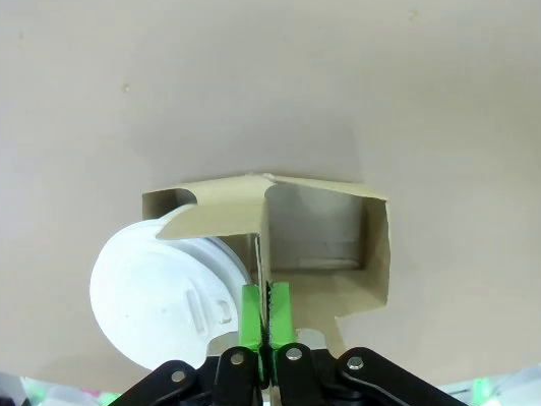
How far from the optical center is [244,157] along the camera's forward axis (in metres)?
0.33

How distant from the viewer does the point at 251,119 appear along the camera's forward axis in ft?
1.07

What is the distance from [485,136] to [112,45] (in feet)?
1.24

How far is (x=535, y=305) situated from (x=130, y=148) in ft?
1.56

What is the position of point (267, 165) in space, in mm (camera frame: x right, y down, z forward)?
(-2, -34, 331)

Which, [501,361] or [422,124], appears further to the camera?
[501,361]

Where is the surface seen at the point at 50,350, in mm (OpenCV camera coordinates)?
(-272, 182, 374)

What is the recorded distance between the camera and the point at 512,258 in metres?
0.34

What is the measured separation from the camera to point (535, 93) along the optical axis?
0.31 m

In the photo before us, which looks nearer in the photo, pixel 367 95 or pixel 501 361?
pixel 367 95

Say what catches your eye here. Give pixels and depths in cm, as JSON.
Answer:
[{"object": "carrier", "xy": [322, 228], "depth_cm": 33.9}]

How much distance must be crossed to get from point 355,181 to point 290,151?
65mm

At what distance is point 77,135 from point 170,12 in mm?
153

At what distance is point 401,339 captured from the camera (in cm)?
35.2

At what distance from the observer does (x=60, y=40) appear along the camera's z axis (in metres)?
0.32

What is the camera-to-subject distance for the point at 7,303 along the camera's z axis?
367 mm

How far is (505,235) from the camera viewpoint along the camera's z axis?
33.1cm
